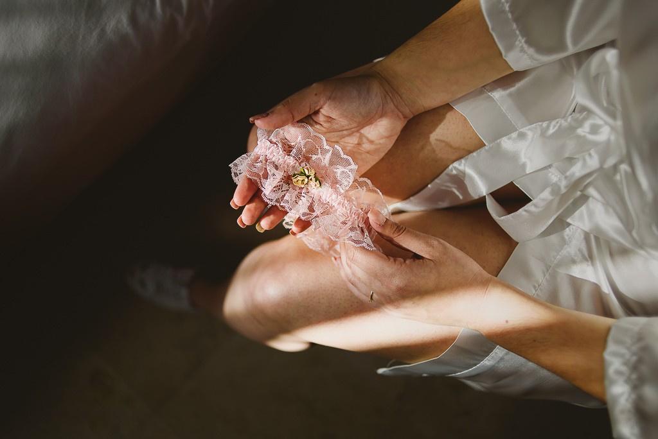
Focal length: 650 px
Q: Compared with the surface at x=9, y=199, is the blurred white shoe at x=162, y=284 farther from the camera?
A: Yes
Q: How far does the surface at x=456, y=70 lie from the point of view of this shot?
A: Approximately 102.4 centimeters
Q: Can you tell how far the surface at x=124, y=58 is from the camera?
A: Approximately 108.4 centimeters
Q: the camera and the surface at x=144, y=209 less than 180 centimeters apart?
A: Yes
